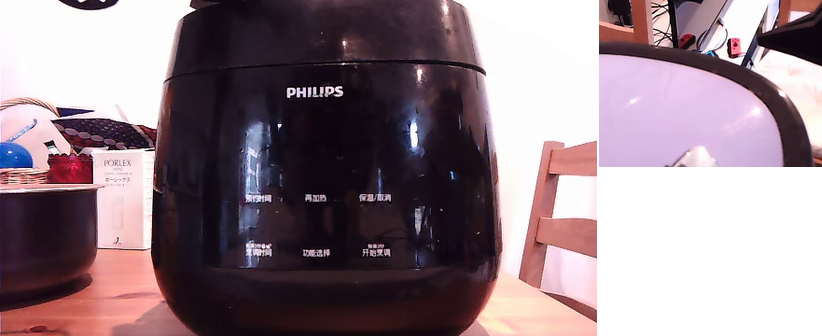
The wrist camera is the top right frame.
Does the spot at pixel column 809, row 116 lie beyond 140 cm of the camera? Nope
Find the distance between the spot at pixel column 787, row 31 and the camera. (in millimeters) 378 mm
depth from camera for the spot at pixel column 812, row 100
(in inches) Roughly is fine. 35 in
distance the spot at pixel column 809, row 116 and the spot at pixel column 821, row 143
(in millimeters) 86 mm
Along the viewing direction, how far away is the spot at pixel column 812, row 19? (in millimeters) 367 mm
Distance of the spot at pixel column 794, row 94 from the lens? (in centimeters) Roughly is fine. 90 cm
